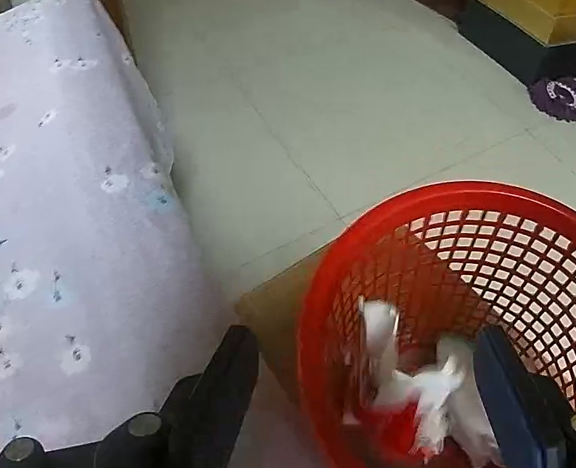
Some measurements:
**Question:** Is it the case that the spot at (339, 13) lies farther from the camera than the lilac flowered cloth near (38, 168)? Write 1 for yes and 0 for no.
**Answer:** 1

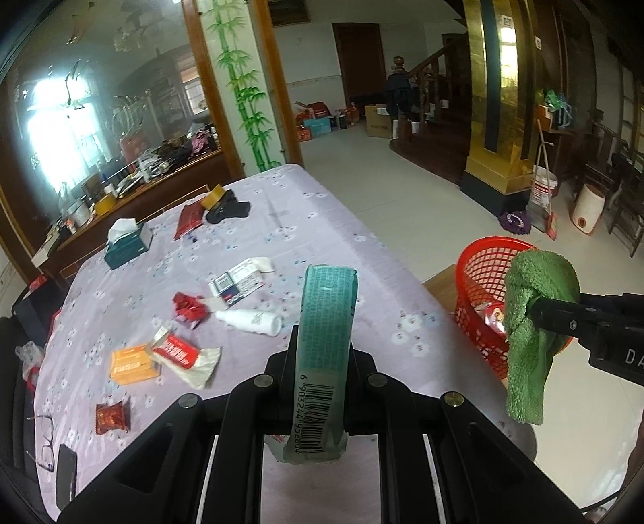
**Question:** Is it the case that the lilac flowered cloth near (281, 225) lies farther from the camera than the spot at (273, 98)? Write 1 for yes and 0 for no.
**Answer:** 0

